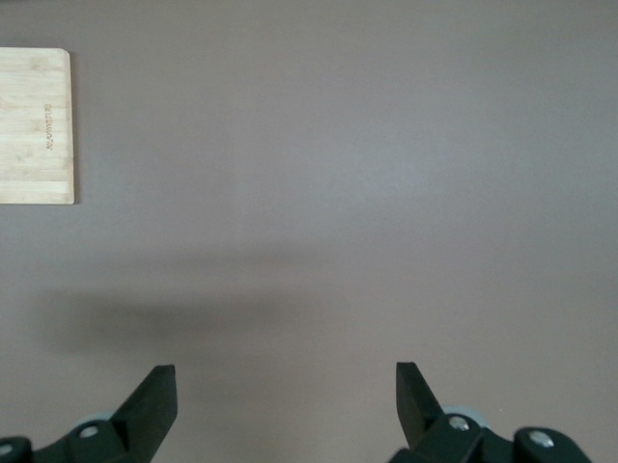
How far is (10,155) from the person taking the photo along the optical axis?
0.585 metres

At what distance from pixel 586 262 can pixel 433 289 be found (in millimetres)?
254

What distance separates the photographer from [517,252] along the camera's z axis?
603mm

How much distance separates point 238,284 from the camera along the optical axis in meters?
0.612

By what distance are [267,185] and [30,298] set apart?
1.445 feet

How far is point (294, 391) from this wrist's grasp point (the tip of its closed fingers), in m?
0.504

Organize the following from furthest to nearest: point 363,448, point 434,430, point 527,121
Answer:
point 363,448 → point 527,121 → point 434,430

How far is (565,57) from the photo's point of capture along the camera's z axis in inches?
22.88

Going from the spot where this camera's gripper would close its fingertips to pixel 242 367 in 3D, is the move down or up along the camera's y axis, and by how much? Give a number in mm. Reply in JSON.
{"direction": "down", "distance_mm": 164}

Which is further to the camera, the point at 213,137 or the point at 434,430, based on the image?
the point at 213,137

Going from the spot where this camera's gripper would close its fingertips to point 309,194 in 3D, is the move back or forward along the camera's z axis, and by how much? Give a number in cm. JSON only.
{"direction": "forward", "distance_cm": 43.7}

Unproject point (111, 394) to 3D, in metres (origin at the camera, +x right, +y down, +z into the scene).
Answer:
(-0.339, 0.273, 0.627)

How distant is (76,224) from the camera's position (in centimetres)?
60.8

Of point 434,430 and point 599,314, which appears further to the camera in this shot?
point 599,314

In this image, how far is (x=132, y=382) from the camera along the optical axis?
62.5 centimetres

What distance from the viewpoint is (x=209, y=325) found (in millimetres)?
618

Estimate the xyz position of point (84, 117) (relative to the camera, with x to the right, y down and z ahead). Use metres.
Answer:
(-0.365, -0.187, 0.595)

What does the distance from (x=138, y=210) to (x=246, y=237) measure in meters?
0.182

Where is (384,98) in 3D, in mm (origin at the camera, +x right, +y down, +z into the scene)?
(116, -212, 589)

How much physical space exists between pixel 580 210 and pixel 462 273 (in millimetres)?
215

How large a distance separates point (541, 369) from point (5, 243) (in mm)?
912

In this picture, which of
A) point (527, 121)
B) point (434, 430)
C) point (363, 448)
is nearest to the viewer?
point (434, 430)

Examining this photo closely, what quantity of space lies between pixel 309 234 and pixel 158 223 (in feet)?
0.807

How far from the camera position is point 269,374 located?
0.622 meters

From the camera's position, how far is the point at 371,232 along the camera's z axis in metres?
0.604

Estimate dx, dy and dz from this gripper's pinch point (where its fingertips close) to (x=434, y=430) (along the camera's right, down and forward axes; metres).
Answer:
(0.045, -0.005, -0.060)
